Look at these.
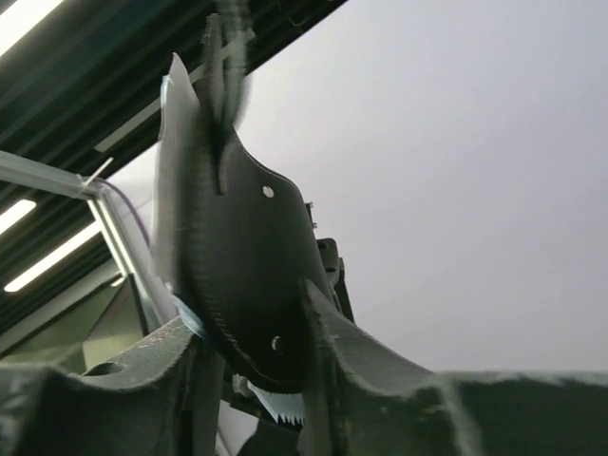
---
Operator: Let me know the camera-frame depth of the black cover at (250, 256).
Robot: Somewhere near 5.0 inches.
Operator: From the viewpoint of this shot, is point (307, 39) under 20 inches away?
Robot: no
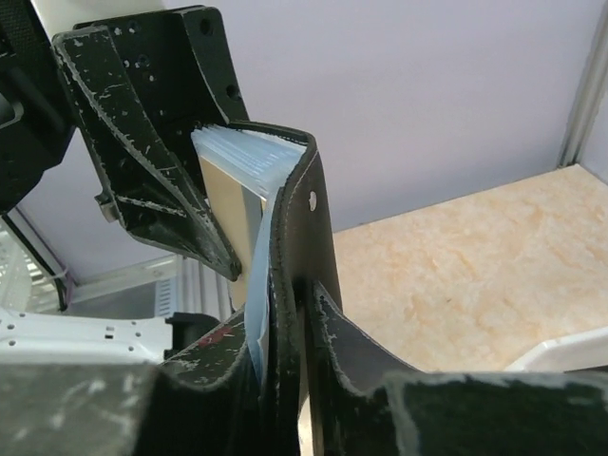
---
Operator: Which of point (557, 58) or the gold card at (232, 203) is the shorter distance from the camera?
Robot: The gold card at (232, 203) sits closer.
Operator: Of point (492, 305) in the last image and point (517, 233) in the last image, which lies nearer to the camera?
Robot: Point (492, 305) in the last image is closest.
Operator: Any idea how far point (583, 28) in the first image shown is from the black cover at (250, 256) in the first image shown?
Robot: Approximately 29.1 inches.
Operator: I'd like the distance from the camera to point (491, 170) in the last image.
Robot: 32.9 inches.
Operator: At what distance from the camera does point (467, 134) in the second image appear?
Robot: The depth is 30.3 inches.
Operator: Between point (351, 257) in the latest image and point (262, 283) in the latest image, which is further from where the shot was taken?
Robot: Point (351, 257) in the latest image.
